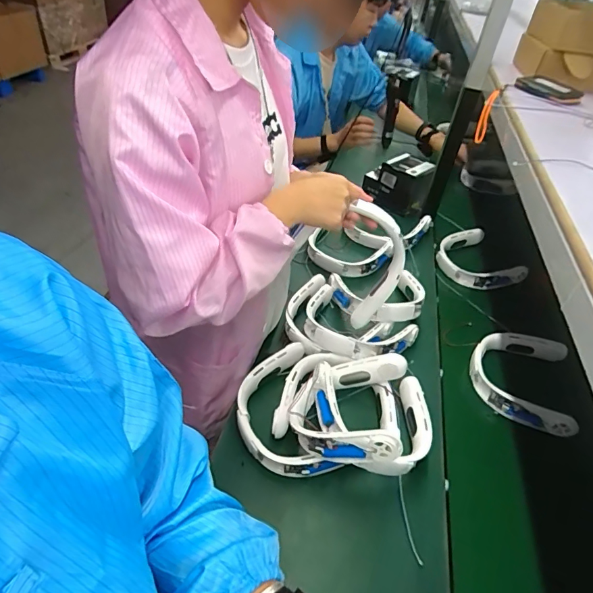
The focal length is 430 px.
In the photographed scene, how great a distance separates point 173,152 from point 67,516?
1.097 feet

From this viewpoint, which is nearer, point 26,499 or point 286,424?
point 26,499

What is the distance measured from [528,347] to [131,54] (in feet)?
3.092

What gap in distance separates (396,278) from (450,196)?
980 mm

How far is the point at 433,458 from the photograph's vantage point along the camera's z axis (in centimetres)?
76.0

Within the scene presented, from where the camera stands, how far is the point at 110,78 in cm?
40.5

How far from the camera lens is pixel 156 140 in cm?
42.5

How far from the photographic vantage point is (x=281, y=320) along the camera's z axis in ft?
2.983

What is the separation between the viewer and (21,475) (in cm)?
19.7

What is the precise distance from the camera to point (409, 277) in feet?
3.401

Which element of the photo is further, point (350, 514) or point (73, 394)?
point (350, 514)

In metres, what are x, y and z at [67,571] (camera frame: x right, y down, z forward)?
(-0.120, 0.143, 0.223)

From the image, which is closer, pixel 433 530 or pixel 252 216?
pixel 252 216

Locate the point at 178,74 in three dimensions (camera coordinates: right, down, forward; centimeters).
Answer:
(-11.7, -22.0, 42.3)

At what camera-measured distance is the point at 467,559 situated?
0.833 m

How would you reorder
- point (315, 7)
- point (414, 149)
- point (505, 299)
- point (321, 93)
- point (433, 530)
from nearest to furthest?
point (315, 7) < point (433, 530) < point (505, 299) < point (321, 93) < point (414, 149)

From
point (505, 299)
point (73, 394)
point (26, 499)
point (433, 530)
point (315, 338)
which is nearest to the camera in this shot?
point (26, 499)

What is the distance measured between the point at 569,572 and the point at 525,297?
1.995 feet

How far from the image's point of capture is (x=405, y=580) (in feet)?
2.062

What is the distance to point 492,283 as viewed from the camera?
1140mm

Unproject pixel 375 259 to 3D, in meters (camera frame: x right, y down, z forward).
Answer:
(0.208, -0.098, 1.121)

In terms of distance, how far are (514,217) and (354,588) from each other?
4.065 ft

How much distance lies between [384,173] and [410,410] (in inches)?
30.55
